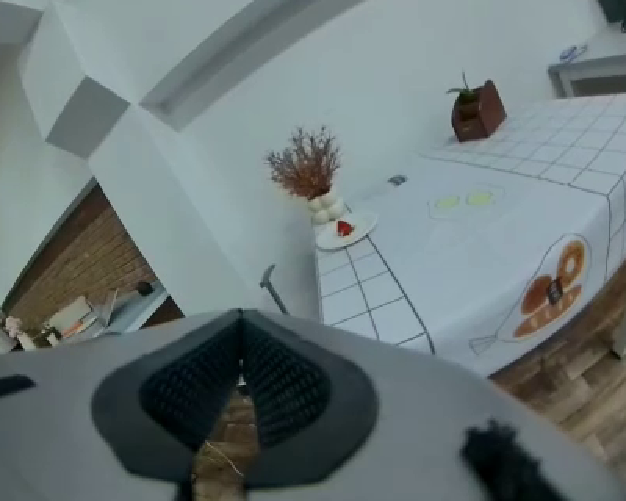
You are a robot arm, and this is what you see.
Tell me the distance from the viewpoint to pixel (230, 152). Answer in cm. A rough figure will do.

82 centimetres

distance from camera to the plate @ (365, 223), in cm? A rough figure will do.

56 centimetres

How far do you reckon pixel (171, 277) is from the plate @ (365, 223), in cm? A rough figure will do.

83 centimetres

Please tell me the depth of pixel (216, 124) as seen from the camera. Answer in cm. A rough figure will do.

76 centimetres

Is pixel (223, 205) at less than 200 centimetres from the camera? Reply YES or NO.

YES

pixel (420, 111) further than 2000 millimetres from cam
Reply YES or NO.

NO

